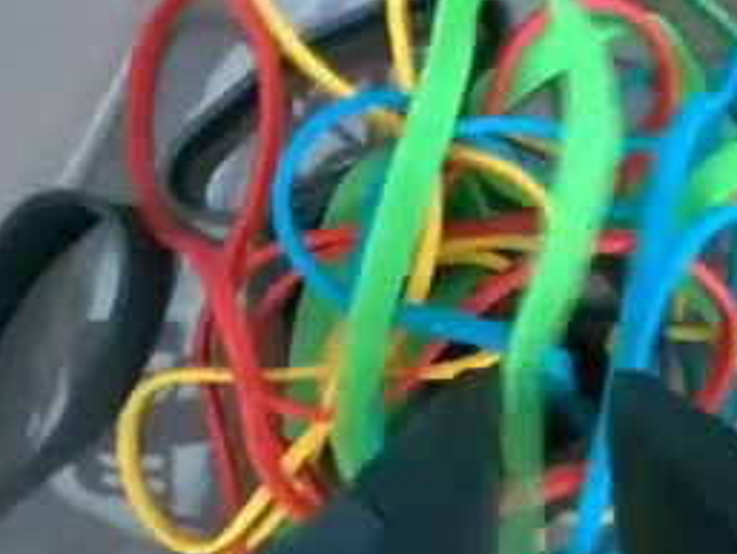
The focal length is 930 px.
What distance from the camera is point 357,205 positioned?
0.127 m

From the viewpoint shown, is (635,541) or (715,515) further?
(635,541)

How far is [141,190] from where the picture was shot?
0.148 metres

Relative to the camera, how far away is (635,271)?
0.114 metres

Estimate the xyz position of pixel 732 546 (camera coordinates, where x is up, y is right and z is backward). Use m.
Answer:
(-0.020, 0.027, -0.066)

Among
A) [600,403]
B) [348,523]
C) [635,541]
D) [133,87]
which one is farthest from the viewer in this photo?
[133,87]

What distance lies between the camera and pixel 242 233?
0.416ft

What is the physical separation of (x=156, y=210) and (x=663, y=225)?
0.076m

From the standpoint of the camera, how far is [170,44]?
0.154m

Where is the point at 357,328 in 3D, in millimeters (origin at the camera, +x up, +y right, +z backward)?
(-6, -1, -112)

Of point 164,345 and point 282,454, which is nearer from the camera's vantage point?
point 282,454

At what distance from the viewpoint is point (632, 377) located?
10.3 cm

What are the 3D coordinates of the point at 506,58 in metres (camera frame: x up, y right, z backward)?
(0.029, 0.018, -0.121)

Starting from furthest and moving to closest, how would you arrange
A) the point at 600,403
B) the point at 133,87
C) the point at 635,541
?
the point at 133,87
the point at 600,403
the point at 635,541

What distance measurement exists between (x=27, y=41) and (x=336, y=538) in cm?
11.7

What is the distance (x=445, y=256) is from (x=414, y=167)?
0.048 ft

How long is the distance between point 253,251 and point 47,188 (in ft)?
0.152

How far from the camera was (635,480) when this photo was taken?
90 millimetres

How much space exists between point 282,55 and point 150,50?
0.098ft

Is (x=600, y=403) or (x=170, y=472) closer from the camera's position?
(x=600, y=403)

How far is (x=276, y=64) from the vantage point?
5.19 inches

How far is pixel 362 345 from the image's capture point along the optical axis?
4.40 inches

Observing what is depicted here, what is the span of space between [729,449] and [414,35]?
0.290 ft
